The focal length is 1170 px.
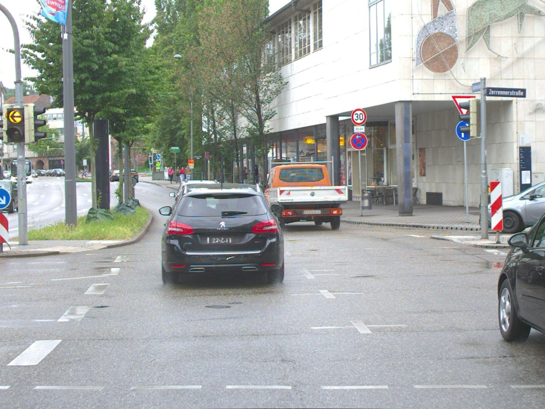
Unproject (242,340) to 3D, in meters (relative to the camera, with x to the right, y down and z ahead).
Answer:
(-0.29, 1.32, 11.44)

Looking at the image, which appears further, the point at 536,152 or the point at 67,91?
the point at 536,152

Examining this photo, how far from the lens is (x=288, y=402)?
8372mm

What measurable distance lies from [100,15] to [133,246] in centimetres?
823

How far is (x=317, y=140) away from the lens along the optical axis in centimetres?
6626

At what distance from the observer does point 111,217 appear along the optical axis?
3278 cm

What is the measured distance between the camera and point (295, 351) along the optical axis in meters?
10.9

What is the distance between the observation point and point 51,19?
33.4 metres

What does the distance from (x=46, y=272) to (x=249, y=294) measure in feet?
16.5

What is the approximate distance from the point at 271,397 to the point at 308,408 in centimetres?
44

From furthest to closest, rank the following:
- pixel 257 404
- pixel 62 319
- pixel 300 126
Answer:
pixel 300 126, pixel 62 319, pixel 257 404

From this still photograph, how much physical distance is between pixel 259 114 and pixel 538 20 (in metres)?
27.2

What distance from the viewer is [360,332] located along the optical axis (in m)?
11.9

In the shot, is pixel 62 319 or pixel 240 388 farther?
pixel 62 319

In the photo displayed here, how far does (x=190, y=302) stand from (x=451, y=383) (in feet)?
21.4

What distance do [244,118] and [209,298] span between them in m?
56.8

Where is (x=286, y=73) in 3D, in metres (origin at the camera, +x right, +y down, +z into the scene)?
(0.76, -6.91, 62.14)

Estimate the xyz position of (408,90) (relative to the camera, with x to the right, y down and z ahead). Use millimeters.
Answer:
(4499, -3753, 38524)

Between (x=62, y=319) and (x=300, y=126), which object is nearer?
(x=62, y=319)

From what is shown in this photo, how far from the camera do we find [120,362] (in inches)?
405

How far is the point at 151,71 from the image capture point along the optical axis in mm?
33314

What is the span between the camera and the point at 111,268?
20.4 meters

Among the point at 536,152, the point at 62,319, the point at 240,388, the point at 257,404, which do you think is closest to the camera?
the point at 257,404
